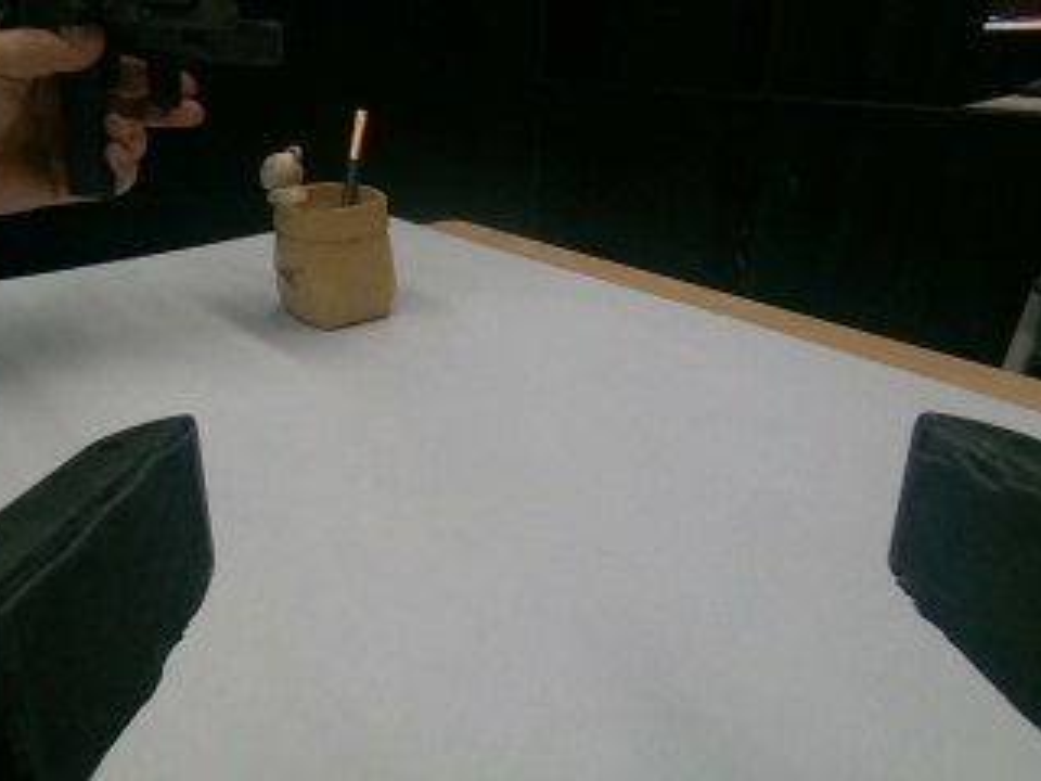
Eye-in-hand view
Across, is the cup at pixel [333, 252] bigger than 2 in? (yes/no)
Yes.
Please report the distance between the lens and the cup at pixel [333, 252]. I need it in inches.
17.0 in.
